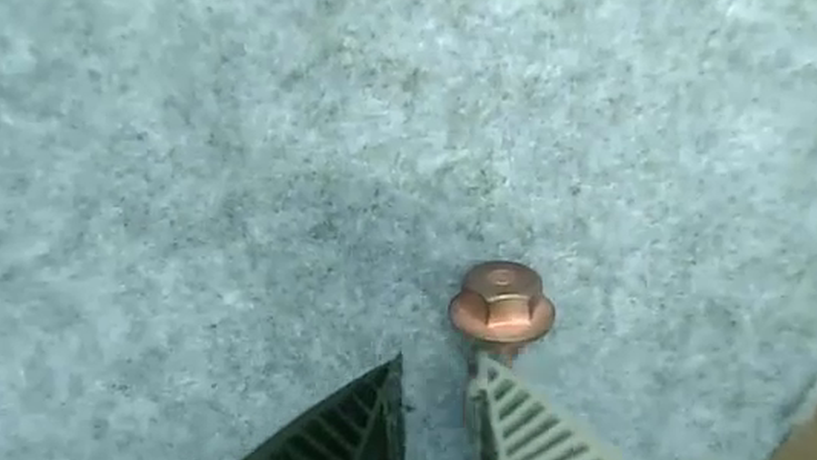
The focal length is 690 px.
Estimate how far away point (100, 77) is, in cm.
12.6
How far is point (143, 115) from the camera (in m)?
0.129
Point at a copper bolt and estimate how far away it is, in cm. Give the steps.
Pixel: (503, 310)
Edges: (463, 282), (547, 330)
Size in the image = √((547 - 463)² + (330 - 282)²) = 97 px
True size ≈ 1.8 cm
Depth = focal length · true size / size in the image = 690 · 1.8 / 97 = 12.8 cm
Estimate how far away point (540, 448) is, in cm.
10.0
